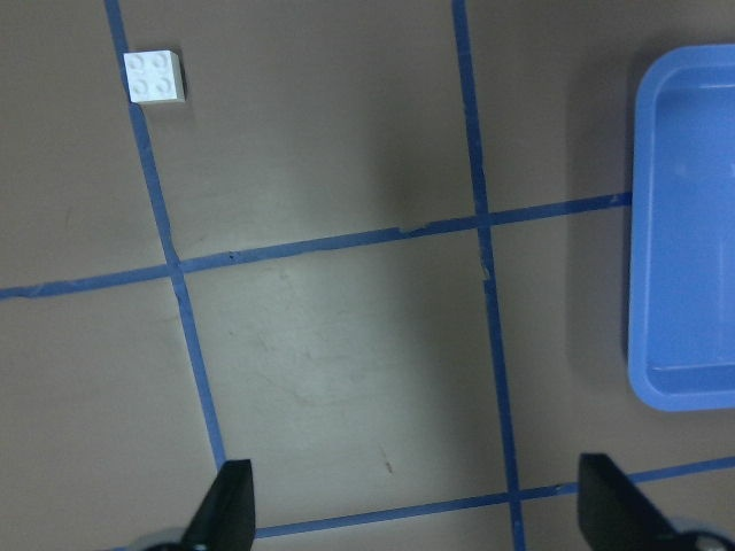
(1) How much up-down offset separates the small white studded plastic brick from the TCP's approach line in the tool frame (centimeters)?
Solution: Up 18 centimetres.
(2) how far ahead of the gripper tips is the small white studded plastic brick along its axis
Answer in centimeters.
Solution: 23 centimetres.
(3) The small white studded plastic brick sideways from the fingers: how far (centimeters)?
Solution: Left 16 centimetres.
